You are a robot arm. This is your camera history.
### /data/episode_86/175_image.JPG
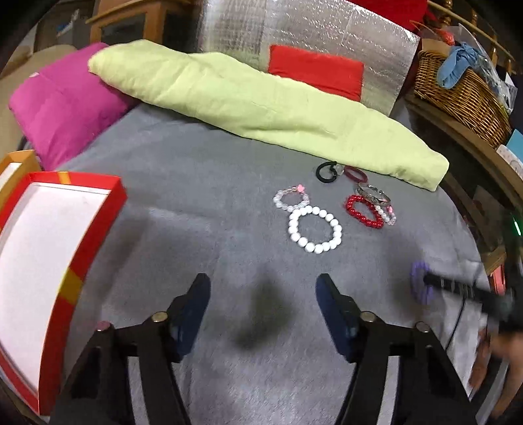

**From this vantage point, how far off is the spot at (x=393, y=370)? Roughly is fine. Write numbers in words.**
One hundred eighteen millimetres

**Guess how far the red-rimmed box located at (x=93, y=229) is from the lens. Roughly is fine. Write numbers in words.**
One hundred forty-two millimetres

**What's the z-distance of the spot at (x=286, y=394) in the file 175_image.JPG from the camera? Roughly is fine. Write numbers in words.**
One hundred six millimetres

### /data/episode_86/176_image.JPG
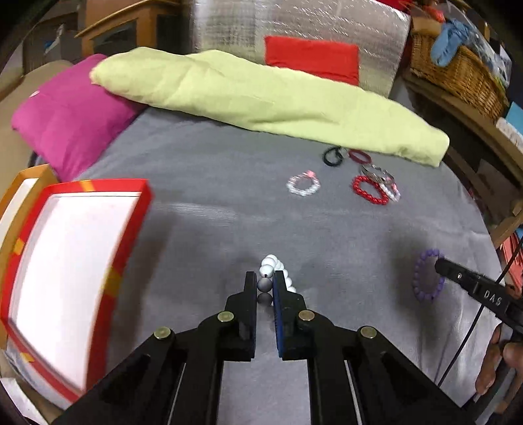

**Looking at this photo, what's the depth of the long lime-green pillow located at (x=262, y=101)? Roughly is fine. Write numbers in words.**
Three hundred forty-one millimetres

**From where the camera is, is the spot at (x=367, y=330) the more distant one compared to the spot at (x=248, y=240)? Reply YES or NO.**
NO

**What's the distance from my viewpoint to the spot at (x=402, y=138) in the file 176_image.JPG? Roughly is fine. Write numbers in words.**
Three hundred sixty-five millimetres

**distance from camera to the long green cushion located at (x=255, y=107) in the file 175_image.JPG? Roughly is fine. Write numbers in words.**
Three hundred twenty-five millimetres

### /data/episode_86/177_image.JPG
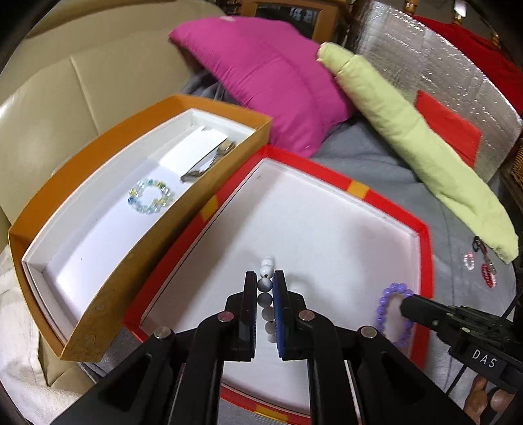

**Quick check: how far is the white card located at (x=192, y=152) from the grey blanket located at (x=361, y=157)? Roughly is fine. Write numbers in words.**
Three hundred fourteen millimetres

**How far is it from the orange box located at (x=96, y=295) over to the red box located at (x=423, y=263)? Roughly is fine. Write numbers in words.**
Three hundred forty-six millimetres

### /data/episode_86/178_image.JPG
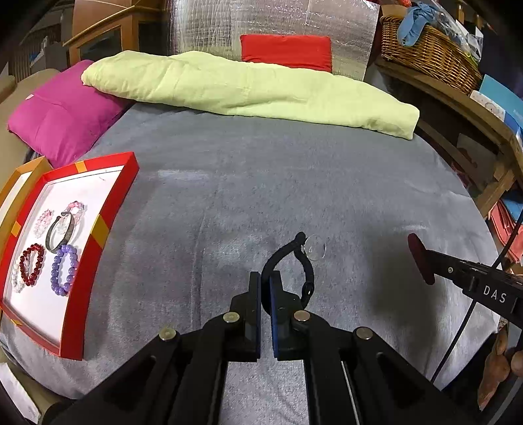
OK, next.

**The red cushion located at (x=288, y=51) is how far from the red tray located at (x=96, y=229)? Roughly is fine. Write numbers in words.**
Nine hundred forty-six millimetres

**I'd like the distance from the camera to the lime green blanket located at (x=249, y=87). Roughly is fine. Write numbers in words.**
Three hundred seventy-four millimetres

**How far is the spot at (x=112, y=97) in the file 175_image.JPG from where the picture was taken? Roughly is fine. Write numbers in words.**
Two hundred ninety-nine millimetres

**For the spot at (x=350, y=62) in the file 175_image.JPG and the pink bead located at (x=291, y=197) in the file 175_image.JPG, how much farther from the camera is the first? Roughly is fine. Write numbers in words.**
Three hundred seventy-four millimetres

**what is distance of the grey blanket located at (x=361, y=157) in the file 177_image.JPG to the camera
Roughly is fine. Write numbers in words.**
Three hundred sixty-five millimetres

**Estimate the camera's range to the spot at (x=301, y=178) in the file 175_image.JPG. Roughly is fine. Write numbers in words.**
Two hundred ninety-eight millimetres

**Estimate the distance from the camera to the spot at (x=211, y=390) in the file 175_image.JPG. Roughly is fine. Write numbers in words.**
One hundred one millimetres

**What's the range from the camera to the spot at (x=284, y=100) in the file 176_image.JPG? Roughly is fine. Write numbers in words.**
Three hundred forty-seven millimetres

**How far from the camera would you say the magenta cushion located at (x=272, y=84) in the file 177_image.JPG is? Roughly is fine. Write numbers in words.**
Two hundred eighty-nine millimetres

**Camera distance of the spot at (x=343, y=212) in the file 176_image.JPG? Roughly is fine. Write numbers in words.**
Two hundred fifty-four millimetres

